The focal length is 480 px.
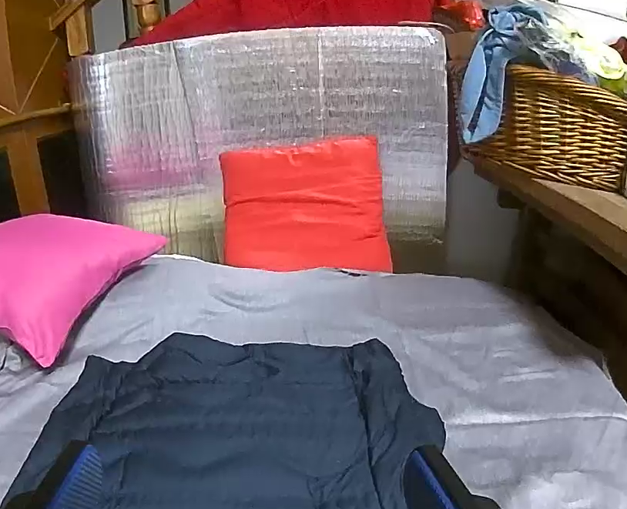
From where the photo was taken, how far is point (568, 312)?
1.097m

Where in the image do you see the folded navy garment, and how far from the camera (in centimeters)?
[240, 445], 45.7 centimeters

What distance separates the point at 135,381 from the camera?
565mm

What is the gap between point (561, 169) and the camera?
803mm

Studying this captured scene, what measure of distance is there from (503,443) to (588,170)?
552mm

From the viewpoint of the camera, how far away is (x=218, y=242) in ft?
4.336

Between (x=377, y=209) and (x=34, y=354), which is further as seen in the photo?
(x=377, y=209)

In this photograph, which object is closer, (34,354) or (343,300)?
(34,354)

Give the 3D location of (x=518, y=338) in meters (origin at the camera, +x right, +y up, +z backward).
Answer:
(0.359, -0.133, -0.760)

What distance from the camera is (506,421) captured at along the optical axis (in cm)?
57.1

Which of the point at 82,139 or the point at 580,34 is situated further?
the point at 82,139

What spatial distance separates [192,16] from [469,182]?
85.0 centimetres

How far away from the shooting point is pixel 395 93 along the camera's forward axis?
1.153m

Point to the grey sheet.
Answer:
(534,359)

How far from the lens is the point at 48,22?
3.555ft

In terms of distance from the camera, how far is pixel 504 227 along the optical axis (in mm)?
1301

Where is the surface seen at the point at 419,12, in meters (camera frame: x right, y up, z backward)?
(0.283, 0.615, -1.073)

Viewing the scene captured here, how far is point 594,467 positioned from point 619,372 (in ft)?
1.522
